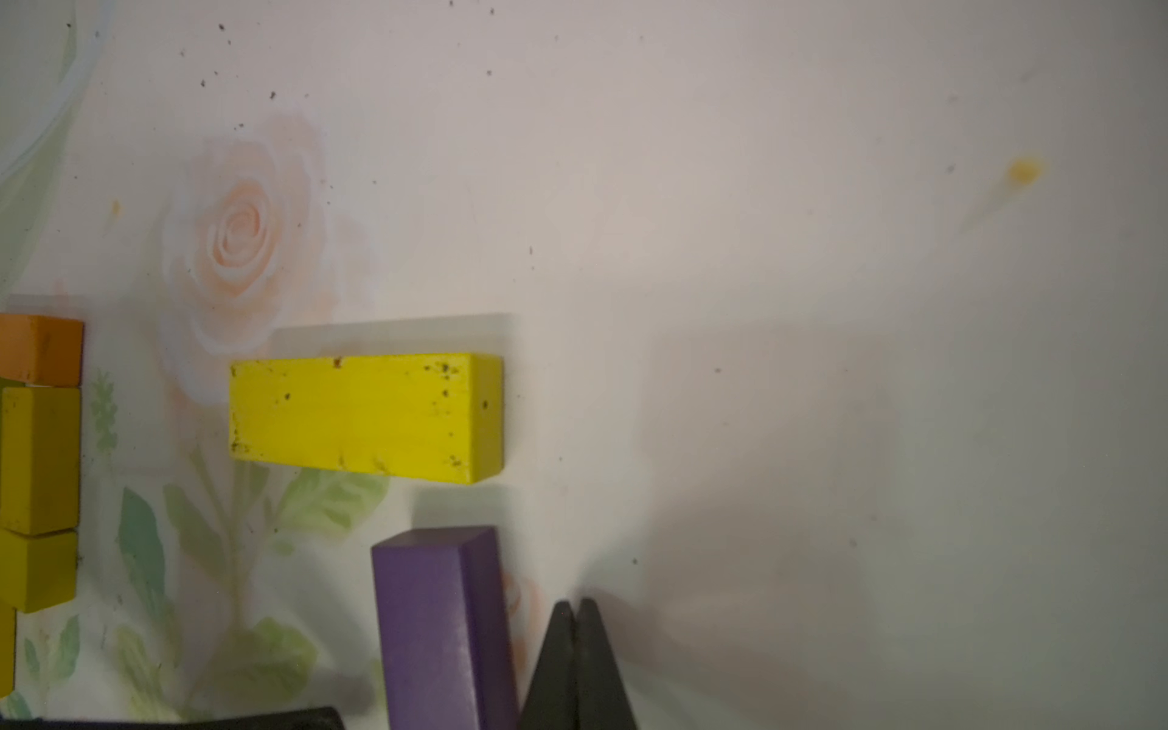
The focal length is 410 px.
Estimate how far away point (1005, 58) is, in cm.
7.2
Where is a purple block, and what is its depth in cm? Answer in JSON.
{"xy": [435, 569], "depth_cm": 9.8}
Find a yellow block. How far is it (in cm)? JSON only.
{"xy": [391, 414], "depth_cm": 10.3}
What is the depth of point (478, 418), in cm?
9.8
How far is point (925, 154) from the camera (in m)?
0.08
